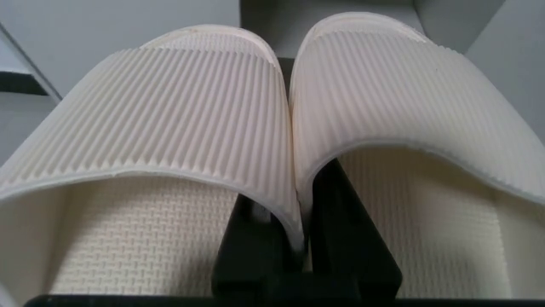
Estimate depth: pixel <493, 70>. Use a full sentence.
Along the camera's viewing axis, pixel <493, 70> is 30.0 centimeters out.
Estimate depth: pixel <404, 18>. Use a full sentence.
Along the camera's viewing axis, pixel <404, 18> is 46.3 centimeters out.
